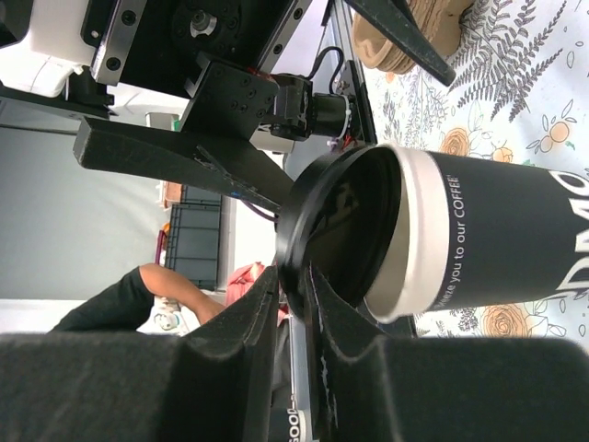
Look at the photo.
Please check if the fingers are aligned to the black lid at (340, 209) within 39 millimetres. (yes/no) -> yes
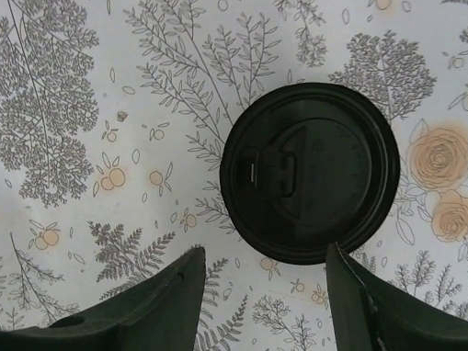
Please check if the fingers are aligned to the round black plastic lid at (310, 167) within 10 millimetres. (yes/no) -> no
